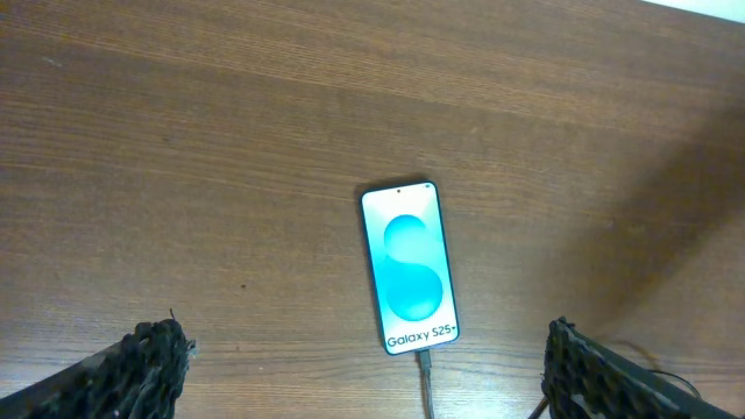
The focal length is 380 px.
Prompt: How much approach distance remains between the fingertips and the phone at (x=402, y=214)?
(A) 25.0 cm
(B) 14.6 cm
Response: A

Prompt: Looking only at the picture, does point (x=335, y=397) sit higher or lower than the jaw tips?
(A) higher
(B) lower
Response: B

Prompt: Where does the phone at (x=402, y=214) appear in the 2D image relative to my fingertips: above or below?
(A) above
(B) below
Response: A

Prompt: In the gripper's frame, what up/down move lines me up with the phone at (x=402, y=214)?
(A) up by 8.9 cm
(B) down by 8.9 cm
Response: B

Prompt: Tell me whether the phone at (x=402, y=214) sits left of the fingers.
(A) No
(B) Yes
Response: A

